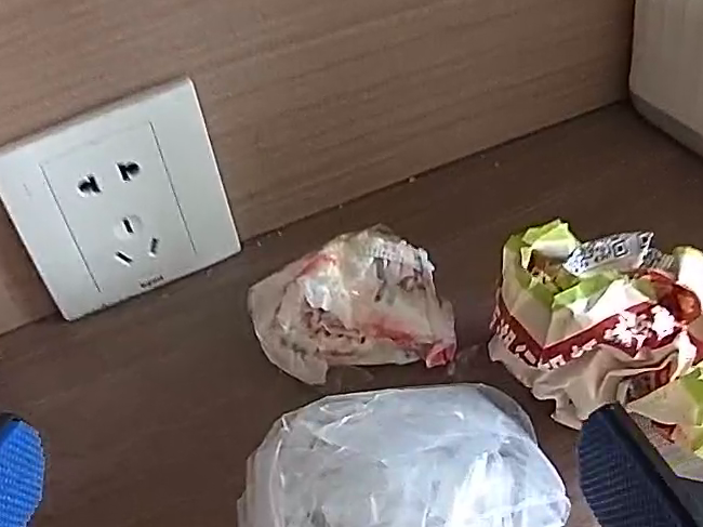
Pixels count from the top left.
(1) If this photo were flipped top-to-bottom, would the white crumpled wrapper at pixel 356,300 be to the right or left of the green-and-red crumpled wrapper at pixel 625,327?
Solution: Left.
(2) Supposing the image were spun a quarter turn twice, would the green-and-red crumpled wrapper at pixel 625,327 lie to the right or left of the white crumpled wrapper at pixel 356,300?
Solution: Left.
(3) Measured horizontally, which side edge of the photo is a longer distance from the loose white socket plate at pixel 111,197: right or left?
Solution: Right.
